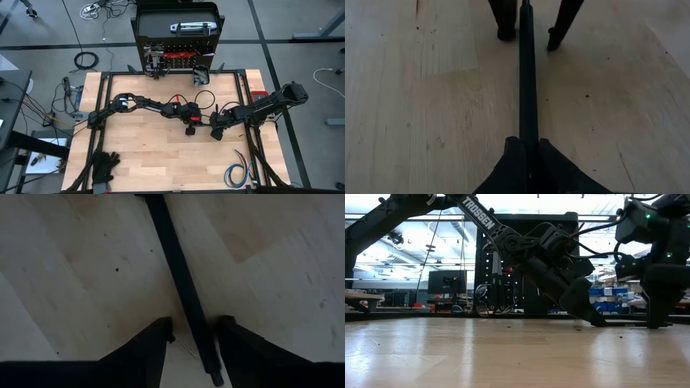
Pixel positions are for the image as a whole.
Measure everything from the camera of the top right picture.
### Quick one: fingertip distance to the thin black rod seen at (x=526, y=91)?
3.0 centimeters

